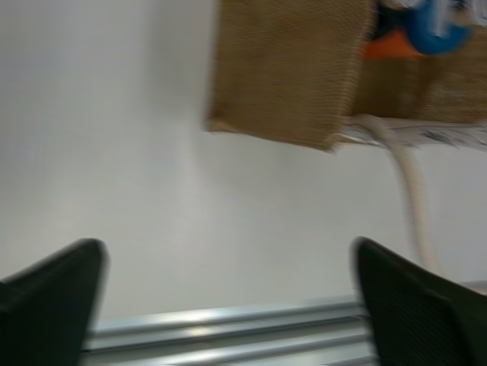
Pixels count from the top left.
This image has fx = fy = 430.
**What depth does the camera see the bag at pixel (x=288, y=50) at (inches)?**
Roughly 10.5 inches from the viewpoint.

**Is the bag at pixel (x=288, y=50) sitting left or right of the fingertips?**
right

